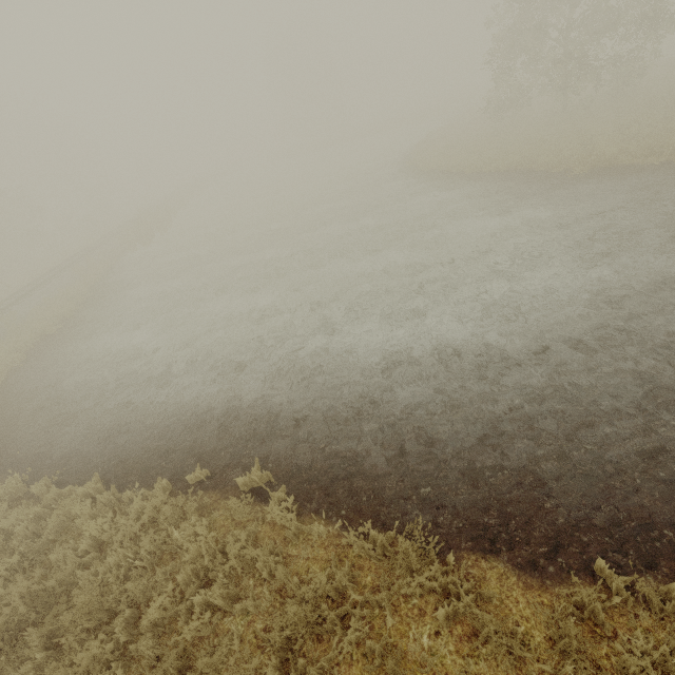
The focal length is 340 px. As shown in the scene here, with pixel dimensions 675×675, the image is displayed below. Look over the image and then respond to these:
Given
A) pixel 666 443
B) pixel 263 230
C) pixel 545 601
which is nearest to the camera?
pixel 545 601

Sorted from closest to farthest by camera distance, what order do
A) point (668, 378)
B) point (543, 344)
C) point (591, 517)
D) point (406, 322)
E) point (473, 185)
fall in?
point (591, 517) → point (668, 378) → point (543, 344) → point (406, 322) → point (473, 185)

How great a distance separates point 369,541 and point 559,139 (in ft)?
70.9

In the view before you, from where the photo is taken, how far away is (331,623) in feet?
13.0

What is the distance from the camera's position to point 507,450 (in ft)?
17.2

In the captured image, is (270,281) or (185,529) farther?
(270,281)

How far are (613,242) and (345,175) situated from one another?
76.7 feet

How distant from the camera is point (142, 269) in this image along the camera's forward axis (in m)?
21.3

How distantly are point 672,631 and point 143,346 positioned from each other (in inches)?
540

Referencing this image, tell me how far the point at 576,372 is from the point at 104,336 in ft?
52.0

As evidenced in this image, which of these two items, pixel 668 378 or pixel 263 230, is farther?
pixel 263 230

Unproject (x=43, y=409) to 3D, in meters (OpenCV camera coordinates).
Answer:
(-8.95, 2.20, 10.28)

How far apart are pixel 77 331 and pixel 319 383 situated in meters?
13.5

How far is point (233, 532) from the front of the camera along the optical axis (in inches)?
204

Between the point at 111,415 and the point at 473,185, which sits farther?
the point at 473,185

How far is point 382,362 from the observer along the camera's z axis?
25.7 feet

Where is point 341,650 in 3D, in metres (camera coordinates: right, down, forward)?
(0.04, 3.57, 3.85)

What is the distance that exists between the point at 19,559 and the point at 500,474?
7.76m

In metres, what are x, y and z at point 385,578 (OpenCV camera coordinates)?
(0.60, 3.00, 4.20)

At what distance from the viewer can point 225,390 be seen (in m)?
8.57

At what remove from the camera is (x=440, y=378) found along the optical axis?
6914 millimetres

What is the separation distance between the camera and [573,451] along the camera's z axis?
4.96 metres
